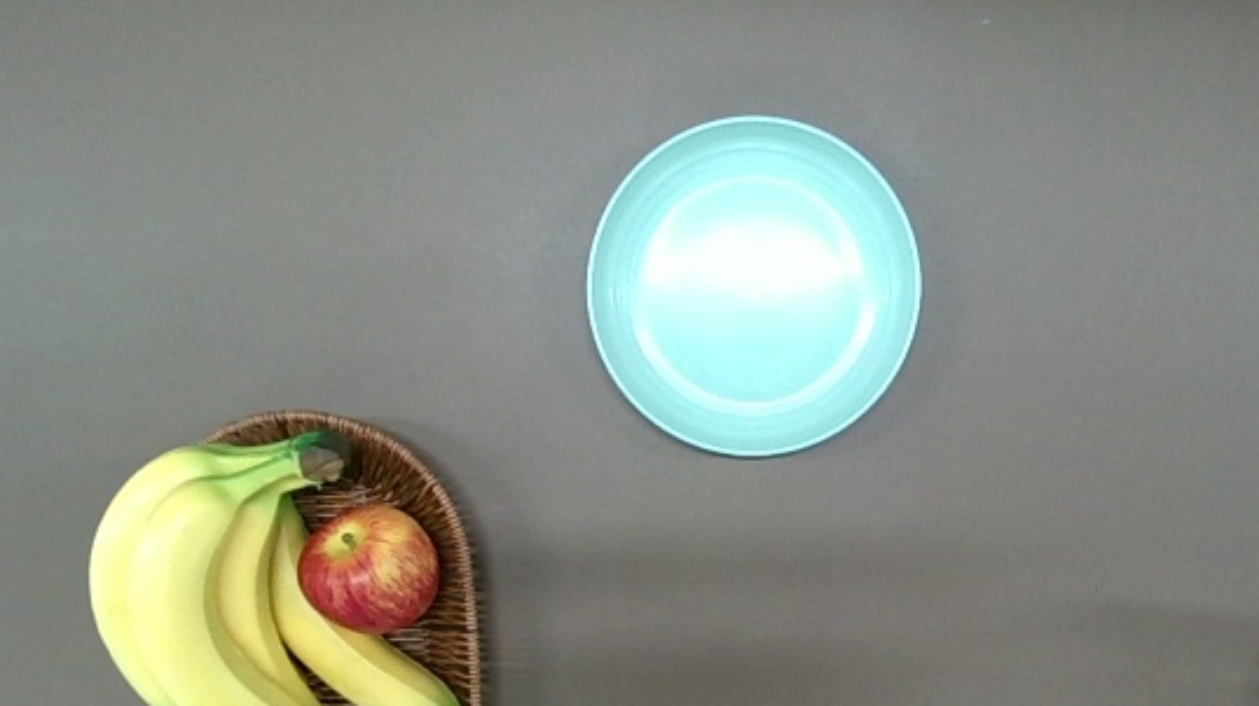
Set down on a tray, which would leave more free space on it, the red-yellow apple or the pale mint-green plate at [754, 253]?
The red-yellow apple.

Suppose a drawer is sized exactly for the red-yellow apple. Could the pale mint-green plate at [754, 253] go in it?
No.

